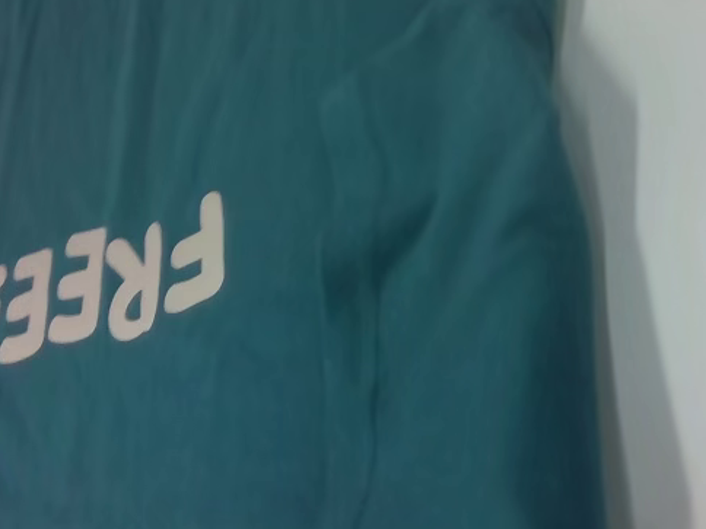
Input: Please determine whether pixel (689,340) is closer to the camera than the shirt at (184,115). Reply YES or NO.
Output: YES
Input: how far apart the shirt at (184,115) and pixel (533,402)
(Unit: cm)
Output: As the crow flies, the shirt at (184,115) to pixel (533,402) is 23.1 centimeters.
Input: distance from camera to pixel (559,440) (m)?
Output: The distance between the lens and pixel (559,440) is 0.240 meters.
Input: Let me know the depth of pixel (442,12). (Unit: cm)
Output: From where the picture was taken, pixel (442,12) is about 32.3 centimeters away.
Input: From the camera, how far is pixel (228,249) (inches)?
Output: Pixel (228,249) appears at a camera distance of 14.2 inches.
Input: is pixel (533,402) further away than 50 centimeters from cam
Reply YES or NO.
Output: NO
